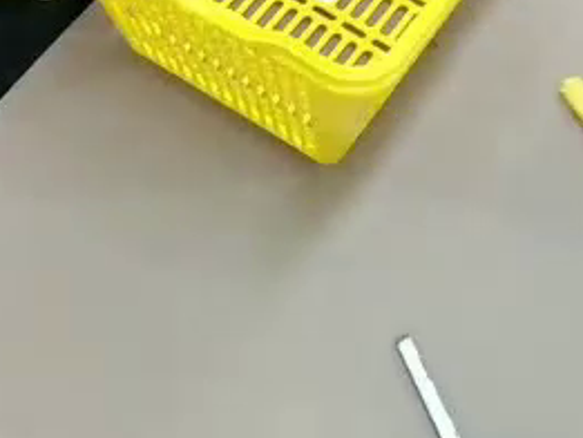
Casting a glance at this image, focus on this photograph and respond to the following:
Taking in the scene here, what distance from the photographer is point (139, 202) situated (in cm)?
57.2

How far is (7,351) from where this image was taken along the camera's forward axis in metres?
0.533

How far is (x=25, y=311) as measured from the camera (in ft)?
1.782

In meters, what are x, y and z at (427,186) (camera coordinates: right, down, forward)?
(0.098, -0.024, 0.579)

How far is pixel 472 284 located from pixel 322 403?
134 millimetres

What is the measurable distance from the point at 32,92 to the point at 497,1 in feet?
1.245

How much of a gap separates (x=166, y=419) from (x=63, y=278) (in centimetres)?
12.4

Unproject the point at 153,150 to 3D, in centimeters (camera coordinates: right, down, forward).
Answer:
(-10.1, -5.0, 58.5)

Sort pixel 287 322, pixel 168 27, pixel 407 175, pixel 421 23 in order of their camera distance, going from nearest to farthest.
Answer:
pixel 421 23 → pixel 168 27 → pixel 287 322 → pixel 407 175

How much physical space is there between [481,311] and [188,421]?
0.702ft

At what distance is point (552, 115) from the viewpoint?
602 millimetres

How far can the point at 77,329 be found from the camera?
21.25 inches

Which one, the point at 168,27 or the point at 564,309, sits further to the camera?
the point at 564,309

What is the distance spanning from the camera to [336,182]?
579mm

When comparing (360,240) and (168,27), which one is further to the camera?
(360,240)

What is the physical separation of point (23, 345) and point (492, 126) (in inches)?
14.88

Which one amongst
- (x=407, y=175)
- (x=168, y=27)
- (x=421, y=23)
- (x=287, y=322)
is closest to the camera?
(x=421, y=23)

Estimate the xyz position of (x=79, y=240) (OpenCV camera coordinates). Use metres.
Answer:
(-0.151, 0.014, 0.562)

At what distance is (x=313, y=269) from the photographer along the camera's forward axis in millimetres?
557

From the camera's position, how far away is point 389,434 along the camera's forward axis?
1.698 feet

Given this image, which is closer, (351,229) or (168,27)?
(168,27)

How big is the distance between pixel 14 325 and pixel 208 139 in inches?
7.61

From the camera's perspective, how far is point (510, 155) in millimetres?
589
